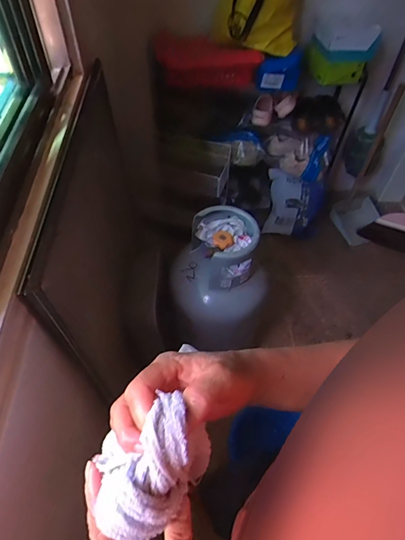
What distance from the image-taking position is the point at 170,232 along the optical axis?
5.318 feet

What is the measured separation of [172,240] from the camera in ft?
5.38

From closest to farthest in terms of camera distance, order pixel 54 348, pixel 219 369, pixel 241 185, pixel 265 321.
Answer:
pixel 219 369 → pixel 54 348 → pixel 265 321 → pixel 241 185

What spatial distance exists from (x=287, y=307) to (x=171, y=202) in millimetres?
645

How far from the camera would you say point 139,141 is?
4.702 feet

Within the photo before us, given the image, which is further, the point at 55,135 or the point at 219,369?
the point at 55,135

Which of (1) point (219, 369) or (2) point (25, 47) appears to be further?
(2) point (25, 47)

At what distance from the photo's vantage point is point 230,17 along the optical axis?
1.22 m

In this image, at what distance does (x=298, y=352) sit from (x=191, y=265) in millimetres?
724

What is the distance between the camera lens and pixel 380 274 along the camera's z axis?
1.82 m

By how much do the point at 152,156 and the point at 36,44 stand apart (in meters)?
0.74

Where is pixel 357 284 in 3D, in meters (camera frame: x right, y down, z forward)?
(0.751, 0.068, 1.778)

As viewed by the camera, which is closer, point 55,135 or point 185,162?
point 55,135

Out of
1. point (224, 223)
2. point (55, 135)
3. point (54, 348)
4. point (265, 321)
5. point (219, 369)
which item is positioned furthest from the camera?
point (265, 321)

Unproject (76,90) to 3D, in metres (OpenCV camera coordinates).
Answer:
(-0.282, -0.401, 0.820)

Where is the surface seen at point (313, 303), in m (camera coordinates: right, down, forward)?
(0.486, 0.148, 1.605)

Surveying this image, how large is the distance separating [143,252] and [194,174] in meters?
0.43

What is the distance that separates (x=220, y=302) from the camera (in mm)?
1095

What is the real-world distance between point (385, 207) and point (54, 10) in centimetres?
192.6

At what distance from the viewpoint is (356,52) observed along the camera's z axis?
1432mm

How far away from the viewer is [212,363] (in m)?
0.28

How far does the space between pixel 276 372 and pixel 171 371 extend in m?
0.10

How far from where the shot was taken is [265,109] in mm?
1557
